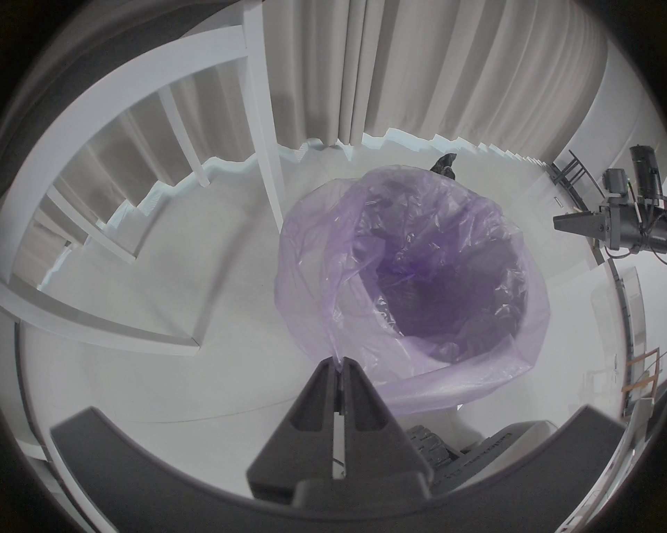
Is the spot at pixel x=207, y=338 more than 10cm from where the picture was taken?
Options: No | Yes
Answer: Yes
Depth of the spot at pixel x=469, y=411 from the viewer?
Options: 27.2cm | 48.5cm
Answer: 27.2cm
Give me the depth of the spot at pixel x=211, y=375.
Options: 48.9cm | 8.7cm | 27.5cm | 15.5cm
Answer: 27.5cm
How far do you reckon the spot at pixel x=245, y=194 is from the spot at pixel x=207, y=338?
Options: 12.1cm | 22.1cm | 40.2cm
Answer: 40.2cm
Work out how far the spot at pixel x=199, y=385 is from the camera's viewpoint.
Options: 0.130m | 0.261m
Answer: 0.261m
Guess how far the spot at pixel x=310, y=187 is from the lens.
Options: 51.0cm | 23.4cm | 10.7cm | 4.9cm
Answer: 51.0cm
